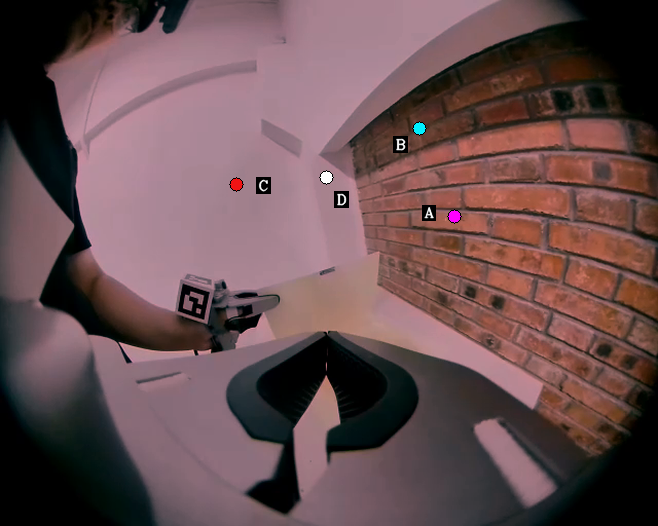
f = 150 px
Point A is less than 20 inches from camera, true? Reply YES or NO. YES.
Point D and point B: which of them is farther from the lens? point D
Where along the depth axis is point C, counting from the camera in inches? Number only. 25.6
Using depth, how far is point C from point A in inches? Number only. 34.7
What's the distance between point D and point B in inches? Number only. 17.1
